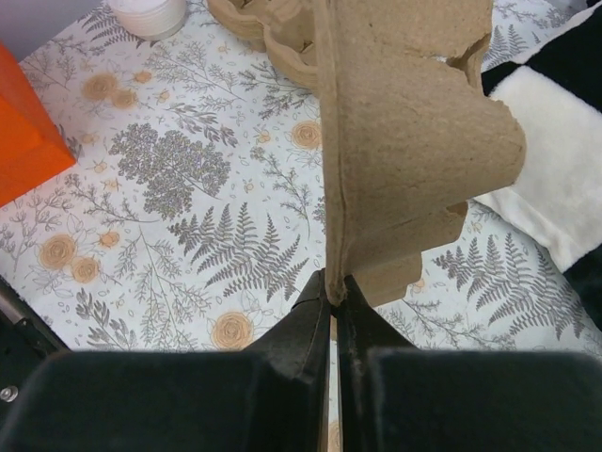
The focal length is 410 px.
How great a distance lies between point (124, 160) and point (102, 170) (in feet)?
0.088

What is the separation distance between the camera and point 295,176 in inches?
18.33

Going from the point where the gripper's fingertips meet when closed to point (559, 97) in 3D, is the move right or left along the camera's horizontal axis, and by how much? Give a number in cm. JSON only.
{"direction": "right", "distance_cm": 19.0}

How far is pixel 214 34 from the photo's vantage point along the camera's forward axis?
558 millimetres

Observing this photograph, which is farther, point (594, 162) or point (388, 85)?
point (594, 162)

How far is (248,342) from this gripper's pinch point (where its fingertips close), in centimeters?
27.8

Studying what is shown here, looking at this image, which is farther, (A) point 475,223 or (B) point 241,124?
(B) point 241,124

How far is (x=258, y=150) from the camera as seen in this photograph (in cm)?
48.3

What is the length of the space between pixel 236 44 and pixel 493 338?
473 mm

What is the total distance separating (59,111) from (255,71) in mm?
249

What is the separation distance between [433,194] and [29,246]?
0.490 meters

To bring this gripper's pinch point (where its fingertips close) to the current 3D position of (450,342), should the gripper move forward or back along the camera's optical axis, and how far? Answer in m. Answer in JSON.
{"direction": "forward", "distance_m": 0.232}

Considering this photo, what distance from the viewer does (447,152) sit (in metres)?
0.100

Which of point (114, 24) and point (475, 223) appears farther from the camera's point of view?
point (114, 24)

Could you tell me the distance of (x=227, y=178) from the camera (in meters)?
0.473

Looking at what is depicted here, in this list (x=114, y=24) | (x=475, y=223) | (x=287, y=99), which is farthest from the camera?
(x=114, y=24)

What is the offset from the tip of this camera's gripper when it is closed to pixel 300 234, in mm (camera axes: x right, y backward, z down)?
(-12, -290, -11)

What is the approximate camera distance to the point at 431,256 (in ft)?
1.360

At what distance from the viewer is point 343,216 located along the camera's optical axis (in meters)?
0.098

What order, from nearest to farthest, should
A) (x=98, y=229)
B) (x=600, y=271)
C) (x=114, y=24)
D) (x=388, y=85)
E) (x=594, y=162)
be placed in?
1. (x=388, y=85)
2. (x=594, y=162)
3. (x=600, y=271)
4. (x=98, y=229)
5. (x=114, y=24)

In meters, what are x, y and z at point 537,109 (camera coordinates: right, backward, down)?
(0.191, -0.312, -0.094)

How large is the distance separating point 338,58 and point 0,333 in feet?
1.553

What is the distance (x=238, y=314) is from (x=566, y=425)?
1.315ft

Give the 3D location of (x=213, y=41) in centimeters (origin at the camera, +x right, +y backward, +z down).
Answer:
(-11.4, -55.3, -24.4)

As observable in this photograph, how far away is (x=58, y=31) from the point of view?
0.599m

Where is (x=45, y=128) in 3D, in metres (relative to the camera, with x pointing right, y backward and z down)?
(-0.281, -0.474, -0.108)

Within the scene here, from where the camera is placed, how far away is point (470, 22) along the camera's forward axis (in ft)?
0.346
